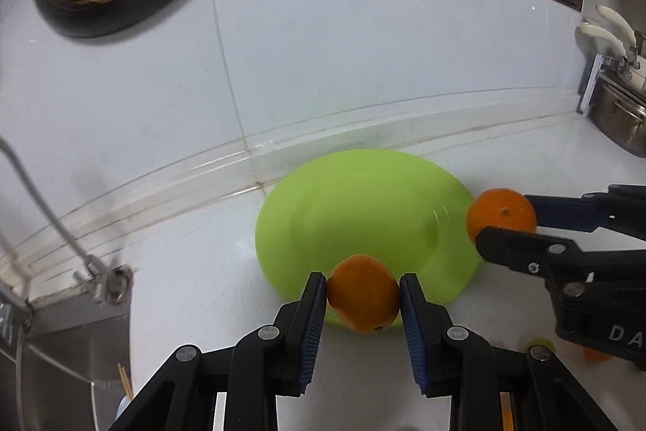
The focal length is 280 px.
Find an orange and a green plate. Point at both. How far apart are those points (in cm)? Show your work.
Orange: at (361, 290), depth ≈ 10.6 cm
Green plate: at (394, 207), depth ≈ 29.0 cm
Offset across the image ≈ 4.7 cm
Depth offset = 29.0 - 10.6 = 18.4 cm
Straight-line distance = √(offset across the image² + depth offset²) = √(4.7² + 18.4²) = 19.0 cm
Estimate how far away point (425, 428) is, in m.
0.15
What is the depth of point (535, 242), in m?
0.10
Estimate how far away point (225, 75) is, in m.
0.24
